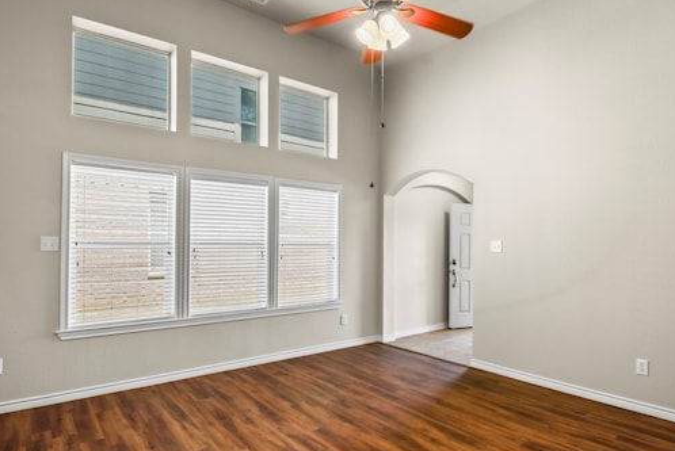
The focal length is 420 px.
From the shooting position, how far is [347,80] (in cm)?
558

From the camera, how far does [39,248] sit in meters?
3.48

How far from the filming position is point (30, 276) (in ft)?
11.3

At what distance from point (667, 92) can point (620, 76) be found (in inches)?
16.0

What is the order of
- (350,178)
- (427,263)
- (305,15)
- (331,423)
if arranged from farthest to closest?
(427,263) > (350,178) > (305,15) > (331,423)

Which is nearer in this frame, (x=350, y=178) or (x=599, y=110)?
(x=599, y=110)

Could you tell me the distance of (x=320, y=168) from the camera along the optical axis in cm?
527

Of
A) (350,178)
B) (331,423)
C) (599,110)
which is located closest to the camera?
(331,423)

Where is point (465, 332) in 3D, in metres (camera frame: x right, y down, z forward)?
(2.02, 1.69, 6.59)

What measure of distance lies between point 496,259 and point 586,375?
137 cm

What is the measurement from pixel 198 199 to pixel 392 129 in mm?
2811

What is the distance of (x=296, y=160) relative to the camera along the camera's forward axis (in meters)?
5.03

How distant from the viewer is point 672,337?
3278 mm

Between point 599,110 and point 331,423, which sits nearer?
point 331,423

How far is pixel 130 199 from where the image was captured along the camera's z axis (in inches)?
155

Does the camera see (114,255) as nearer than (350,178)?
Yes

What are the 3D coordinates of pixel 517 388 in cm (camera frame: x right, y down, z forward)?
(174, 157, 402)

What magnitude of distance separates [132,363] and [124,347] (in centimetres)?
17

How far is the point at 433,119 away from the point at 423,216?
1.83 metres

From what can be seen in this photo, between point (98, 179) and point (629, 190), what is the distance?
15.1 ft

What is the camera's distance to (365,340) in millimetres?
5696

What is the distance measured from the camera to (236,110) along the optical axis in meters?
4.77

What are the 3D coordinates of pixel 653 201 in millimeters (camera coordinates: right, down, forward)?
(2587, -198, 3410)
